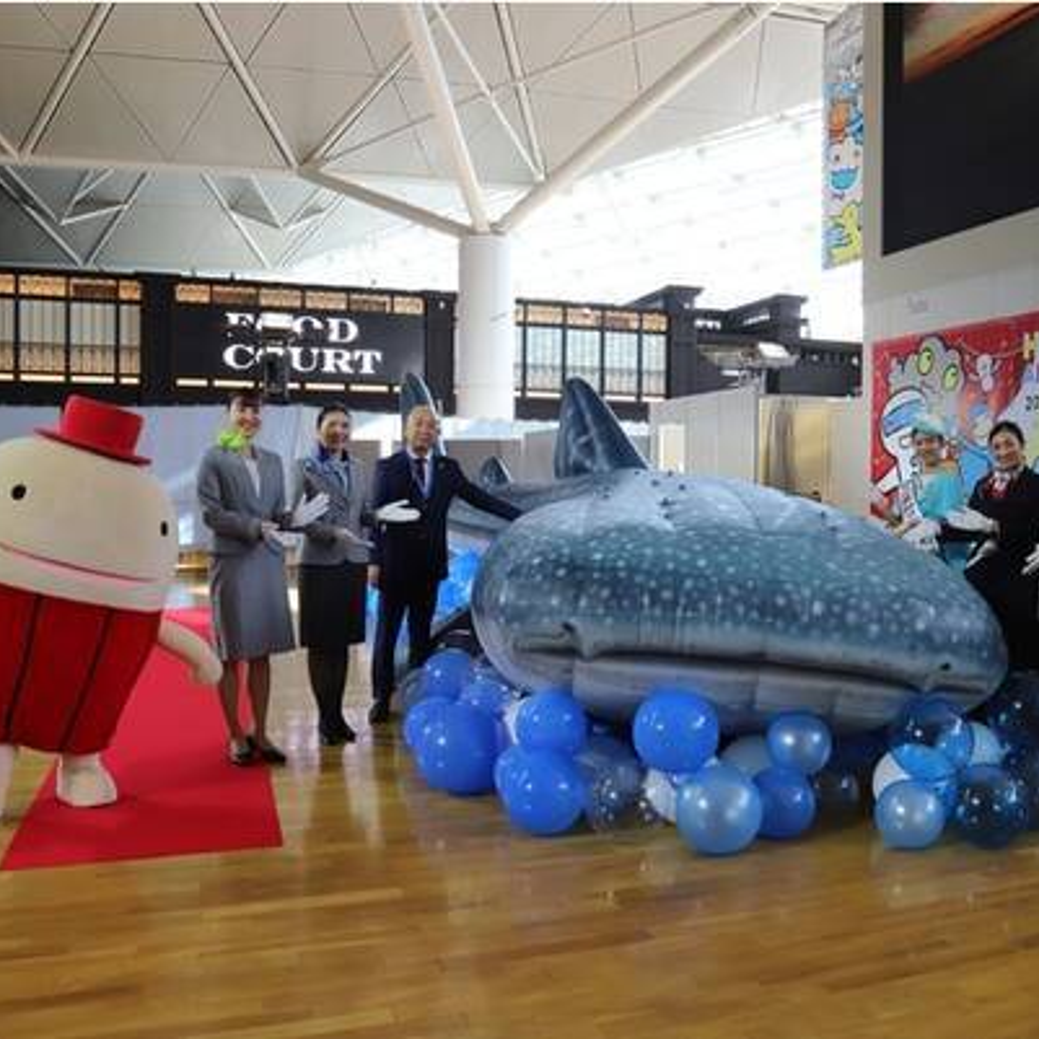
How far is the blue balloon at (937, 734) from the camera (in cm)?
349.6
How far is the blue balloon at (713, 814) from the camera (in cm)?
319.3
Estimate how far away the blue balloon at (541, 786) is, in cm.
338.5
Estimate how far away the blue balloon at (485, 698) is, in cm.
406.2
